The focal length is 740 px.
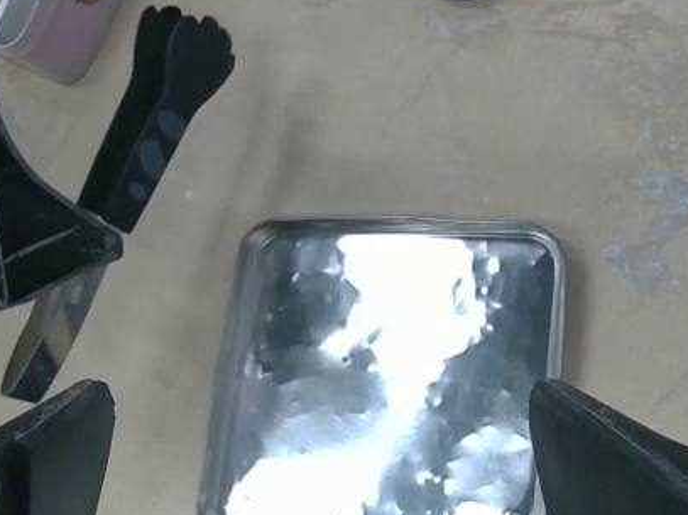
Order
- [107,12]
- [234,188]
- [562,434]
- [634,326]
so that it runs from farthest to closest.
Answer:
[107,12] → [234,188] → [634,326] → [562,434]

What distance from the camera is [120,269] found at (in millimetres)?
482

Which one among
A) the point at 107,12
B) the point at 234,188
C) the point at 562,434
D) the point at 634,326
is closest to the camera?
the point at 562,434

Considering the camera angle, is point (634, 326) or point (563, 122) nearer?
point (634, 326)

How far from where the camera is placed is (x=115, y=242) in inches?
15.14

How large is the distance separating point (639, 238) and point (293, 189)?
0.638 ft

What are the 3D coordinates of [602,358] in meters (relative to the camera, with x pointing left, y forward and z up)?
(-0.122, 0.346, -0.048)

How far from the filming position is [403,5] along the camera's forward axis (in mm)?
438

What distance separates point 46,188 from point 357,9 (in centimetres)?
21.7

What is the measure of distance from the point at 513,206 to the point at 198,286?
195 mm

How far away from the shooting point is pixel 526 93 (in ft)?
1.291

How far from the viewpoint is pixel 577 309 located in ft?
1.169

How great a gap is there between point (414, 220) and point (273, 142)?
0.111 m

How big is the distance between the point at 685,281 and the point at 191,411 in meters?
0.278

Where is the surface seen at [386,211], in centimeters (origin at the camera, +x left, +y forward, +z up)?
(-2.3, 41.2, 2.5)

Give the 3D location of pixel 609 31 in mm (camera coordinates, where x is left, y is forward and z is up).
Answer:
(-134, 383, 114)

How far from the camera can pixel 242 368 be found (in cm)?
42.1

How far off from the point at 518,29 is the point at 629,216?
12.1 cm

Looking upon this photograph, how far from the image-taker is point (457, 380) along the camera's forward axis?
367 millimetres

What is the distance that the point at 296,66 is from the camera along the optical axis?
460 millimetres

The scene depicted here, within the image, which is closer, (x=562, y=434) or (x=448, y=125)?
(x=562, y=434)

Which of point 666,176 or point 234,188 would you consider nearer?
point 666,176

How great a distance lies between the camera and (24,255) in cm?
33.8
